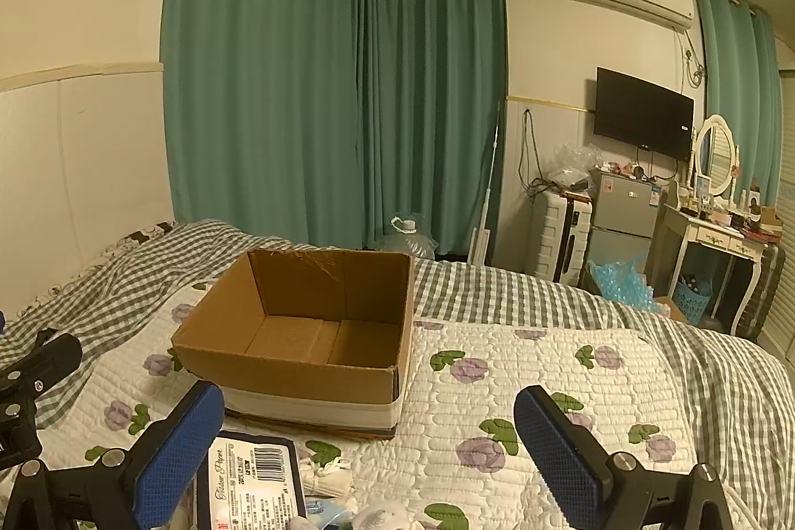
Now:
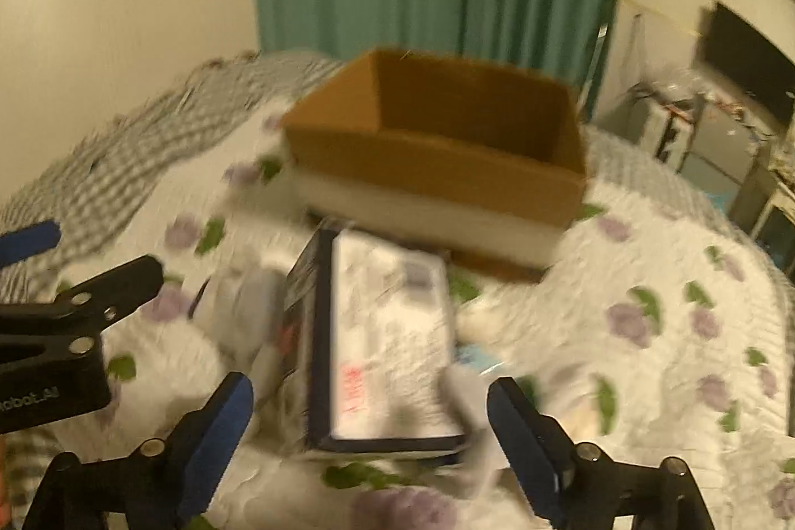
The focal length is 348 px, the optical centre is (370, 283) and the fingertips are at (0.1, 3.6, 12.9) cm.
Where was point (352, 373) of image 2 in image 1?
[222, 526]
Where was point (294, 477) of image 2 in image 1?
out of view
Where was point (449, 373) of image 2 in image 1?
[293, 523]
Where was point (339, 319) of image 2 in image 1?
[213, 494]
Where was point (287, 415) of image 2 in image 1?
out of view
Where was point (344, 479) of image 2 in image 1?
out of view
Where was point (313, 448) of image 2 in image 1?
out of view
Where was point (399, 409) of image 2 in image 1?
out of view
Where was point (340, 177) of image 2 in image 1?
[220, 382]
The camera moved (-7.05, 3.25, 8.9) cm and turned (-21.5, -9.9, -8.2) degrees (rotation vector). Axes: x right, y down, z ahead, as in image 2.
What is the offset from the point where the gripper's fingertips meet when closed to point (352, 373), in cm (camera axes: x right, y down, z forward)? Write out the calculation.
Match in image 1: (222, 526)
Lens distortion: too large to triangulate
Estimated depth ≈ 14.1 cm
Right of the camera = (x − centre x) × depth ÷ focal length = (352 − 370) × 14.1 ÷ 348 = -0.7 cm
Down from the camera = (y − centre y) × depth ÷ focal length = (373 − 283) × 14.1 ÷ 348 = 3.6 cm
Offset = (right, down, depth) − fingertips = (-0.7, 3.6, 14.1) − (0.1, 3.6, 12.9) = (-0.8, 0.0, 1.2) cm
Would closing now pinch that exact spot? maybe
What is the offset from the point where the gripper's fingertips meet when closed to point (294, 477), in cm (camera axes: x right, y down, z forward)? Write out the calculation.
Match in image 1: out of view, so can't triangulate
Estimated depth ≈ 14.4 cm
Right of the camera ≈ -3.6 cm
Down from the camera ≈ 9.2 cm
Offset = (right, down, depth) − fingertips = (-3.6, 9.2, 14.4) − (0.1, 3.6, 12.9) = (-3.7, 5.6, 1.5) cm
Would closing now pinch that exact spot? no
